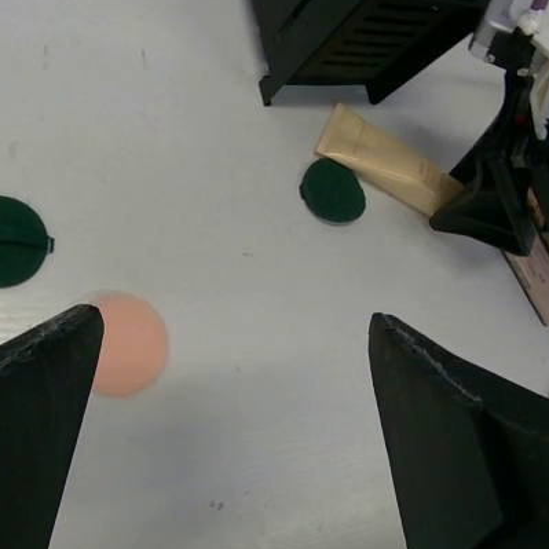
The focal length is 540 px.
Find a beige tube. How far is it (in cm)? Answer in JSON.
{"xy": [385, 161], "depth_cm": 41.2}
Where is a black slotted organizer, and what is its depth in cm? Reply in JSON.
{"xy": [358, 6], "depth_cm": 29.8}
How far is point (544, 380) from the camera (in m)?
0.459
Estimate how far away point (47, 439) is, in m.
0.114
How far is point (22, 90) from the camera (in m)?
0.334
